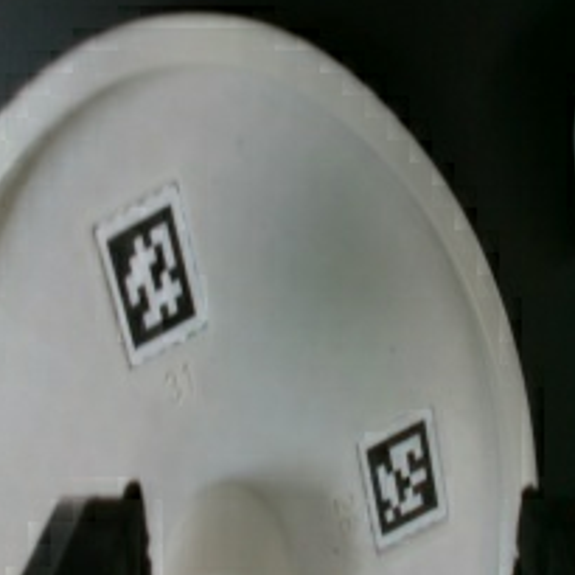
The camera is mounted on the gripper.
### Let me know the depth of the raised hub located at column 251, row 531. Round it. Answer not visible if you can't see it.
14 cm.

### I'd like the distance from the camera to the disc located at column 265, row 237. Round it. Answer not visible if you can't see it.
13 cm.

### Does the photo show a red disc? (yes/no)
No.

